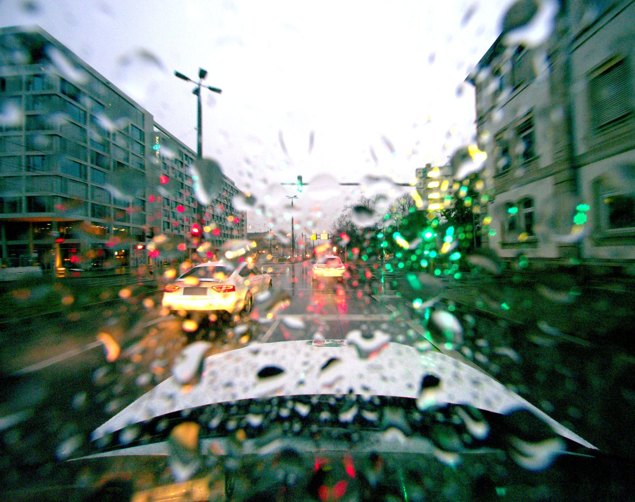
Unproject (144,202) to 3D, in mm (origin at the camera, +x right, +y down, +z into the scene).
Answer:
(-39831, -10479, 53360)

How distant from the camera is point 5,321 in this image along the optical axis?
5259 millimetres

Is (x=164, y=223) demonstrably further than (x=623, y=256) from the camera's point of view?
Yes

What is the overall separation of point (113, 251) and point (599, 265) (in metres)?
57.3

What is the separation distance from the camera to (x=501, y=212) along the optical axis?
1290cm

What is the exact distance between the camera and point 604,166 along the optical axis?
819cm

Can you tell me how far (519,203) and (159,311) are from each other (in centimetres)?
1515

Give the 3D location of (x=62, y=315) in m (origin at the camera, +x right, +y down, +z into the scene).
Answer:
(-6.79, 1.71, 6.23)

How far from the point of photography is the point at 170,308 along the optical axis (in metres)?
4.87

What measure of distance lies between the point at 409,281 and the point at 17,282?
2441cm

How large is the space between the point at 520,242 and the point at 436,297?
6.91 metres

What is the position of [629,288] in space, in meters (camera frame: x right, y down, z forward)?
(9.73, 1.20, 7.52)

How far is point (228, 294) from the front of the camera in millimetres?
5165

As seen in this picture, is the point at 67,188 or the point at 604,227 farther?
the point at 67,188

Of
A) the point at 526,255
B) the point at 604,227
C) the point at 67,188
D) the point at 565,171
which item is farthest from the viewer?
the point at 67,188

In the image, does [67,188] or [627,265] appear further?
[67,188]

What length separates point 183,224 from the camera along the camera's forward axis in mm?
64044

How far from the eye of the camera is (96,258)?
122 feet

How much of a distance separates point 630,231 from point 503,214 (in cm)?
527

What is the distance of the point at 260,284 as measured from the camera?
7.28 m

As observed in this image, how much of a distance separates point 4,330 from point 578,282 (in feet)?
55.8

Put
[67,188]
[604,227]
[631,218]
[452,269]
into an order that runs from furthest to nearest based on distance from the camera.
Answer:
[67,188]
[452,269]
[604,227]
[631,218]

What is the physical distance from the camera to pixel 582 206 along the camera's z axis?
29.3 feet
